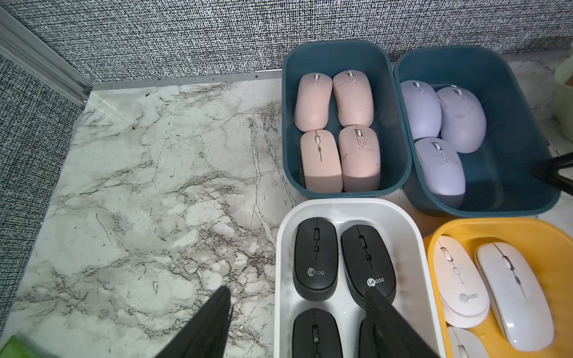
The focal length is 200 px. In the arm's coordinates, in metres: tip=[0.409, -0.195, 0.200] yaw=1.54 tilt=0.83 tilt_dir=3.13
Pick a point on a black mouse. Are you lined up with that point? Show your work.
Black mouse: at (315, 267)
Spot straight below the gripper: (295, 276)
Error right in the picture ≈ 0.024 m
Error up in the picture ≈ 0.009 m
Picture right, in the arm's axes = (cos(yaw), sin(yaw)) = (cos(1.54), sin(1.54)) = (0.031, 1.000)
Picture up, in the arm's axes = (-sin(yaw), cos(yaw)) = (-1.000, 0.031)
Move = error right × picture right + error up × picture up = 0.024 × (0.031, 1.000) + 0.009 × (-1.000, 0.031) = (-0.008, 0.024) m
Target = tip + move = (0.409, -0.195) + (-0.008, 0.024) = (0.401, -0.171) m
Distance to move = √((-0.008)² + 0.024²) = 0.025 m
Lined up (within 0.02 m)? 0.025 ≥ 0.02, so no
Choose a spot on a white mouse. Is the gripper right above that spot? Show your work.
White mouse: at (464, 296)
Spot straight below the gripper: (295, 276)
Error right in the picture ≈ 0.188 m
Error up in the picture ≈ -0.020 m
Picture right, in the arm's axes = (cos(yaw), sin(yaw)) = (cos(1.54), sin(1.54)) = (0.031, 1.000)
Picture up, in the arm's axes = (-sin(yaw), cos(yaw)) = (-1.000, 0.031)
Move = error right × picture right + error up × picture up = 0.188 × (0.031, 1.000) + (-0.020) × (-1.000, 0.031) = (0.026, 0.187) m
Target = tip + move = (0.409, -0.195) + (0.026, 0.187) = (0.435, -0.008) m
Distance to move = √(0.026² + 0.187²) = 0.189 m
Lined up (within 0.02 m)? 0.189 ≥ 0.02, so no
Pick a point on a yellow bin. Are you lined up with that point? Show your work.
Yellow bin: at (518, 233)
Spot straight below the gripper: (295, 276)
Error right in the picture ≈ 0.268 m
Error up in the picture ≈ 0.043 m
Picture right, in the arm's axes = (cos(yaw), sin(yaw)) = (cos(1.54), sin(1.54)) = (0.031, 1.000)
Picture up, in the arm's axes = (-sin(yaw), cos(yaw)) = (-1.000, 0.031)
Move = error right × picture right + error up × picture up = 0.268 × (0.031, 1.000) + 0.043 × (-1.000, 0.031) = (-0.035, 0.269) m
Target = tip + move = (0.409, -0.195) + (-0.035, 0.269) = (0.374, 0.074) m
Distance to move = √((-0.035)² + 0.269²) = 0.271 m
Lined up (within 0.02 m)? 0.271 ≥ 0.02, so no
